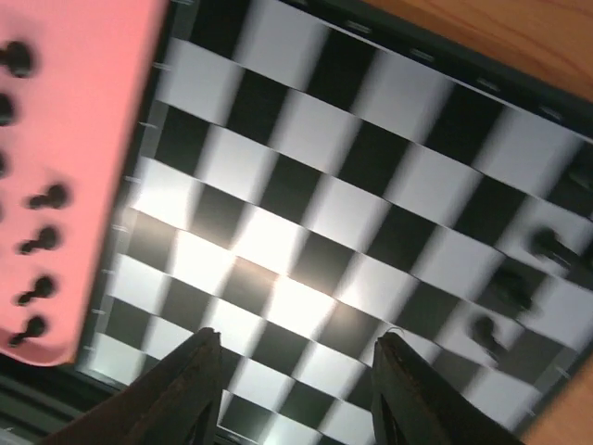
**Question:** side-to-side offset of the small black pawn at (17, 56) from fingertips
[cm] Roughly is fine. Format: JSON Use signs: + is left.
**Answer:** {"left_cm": 16}

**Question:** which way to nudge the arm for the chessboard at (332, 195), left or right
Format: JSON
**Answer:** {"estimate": "right"}

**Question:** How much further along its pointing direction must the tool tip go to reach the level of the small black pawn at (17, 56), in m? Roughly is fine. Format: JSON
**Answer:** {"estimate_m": 0.14}

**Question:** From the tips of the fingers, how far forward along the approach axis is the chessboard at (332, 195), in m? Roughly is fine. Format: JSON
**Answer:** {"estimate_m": 0.11}

